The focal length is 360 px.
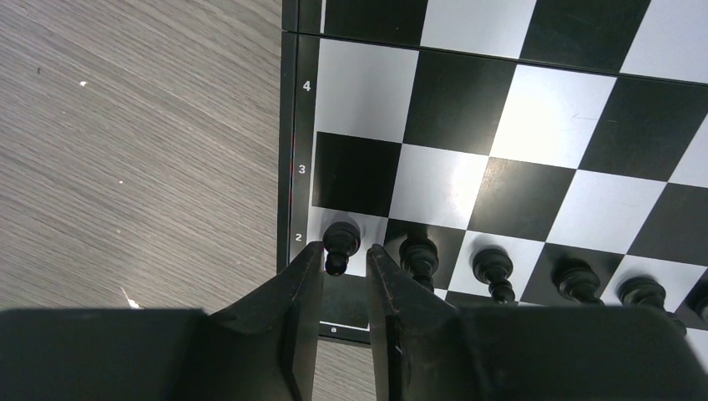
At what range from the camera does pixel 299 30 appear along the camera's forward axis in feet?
0.389

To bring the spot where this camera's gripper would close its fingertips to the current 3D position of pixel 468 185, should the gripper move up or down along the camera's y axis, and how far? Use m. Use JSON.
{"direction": "up", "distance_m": 0.025}

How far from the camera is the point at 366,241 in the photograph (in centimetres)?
15.2

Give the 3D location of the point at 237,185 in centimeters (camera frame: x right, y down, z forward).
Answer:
(-5.1, -0.9, 16.6)

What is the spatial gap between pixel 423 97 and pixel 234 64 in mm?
75

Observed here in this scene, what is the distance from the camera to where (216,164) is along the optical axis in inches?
6.37

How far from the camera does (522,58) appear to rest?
0.114 meters

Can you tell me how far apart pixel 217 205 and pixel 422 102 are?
0.349 feet

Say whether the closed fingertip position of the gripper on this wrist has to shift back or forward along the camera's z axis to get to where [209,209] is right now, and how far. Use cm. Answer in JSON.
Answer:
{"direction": "forward", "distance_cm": 2.4}

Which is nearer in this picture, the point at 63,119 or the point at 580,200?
the point at 580,200

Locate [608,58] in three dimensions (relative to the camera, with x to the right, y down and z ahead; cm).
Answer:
(8.0, -4.5, 11.1)

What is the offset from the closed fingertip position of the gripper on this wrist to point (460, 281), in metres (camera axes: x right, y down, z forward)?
(0.051, 0.015, 0.007)

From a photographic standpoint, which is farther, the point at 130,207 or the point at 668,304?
the point at 130,207

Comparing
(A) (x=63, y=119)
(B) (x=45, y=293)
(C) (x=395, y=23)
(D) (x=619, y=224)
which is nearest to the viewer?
(C) (x=395, y=23)

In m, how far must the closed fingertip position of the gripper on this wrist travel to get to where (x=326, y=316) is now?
0.044

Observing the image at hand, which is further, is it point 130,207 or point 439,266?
point 130,207

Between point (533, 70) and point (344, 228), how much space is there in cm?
8.7

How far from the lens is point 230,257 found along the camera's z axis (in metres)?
0.186

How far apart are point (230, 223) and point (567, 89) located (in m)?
0.149

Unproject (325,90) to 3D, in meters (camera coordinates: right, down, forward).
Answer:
(-0.008, -0.040, 0.126)

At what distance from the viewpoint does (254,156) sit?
0.518ft

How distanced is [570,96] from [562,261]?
0.218 feet

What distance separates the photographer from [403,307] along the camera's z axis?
0.259ft

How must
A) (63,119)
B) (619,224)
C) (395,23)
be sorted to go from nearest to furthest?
(395,23)
(619,224)
(63,119)

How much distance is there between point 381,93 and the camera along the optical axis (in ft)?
0.407

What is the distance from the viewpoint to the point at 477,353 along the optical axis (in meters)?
0.033

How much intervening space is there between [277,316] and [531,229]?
0.363ft
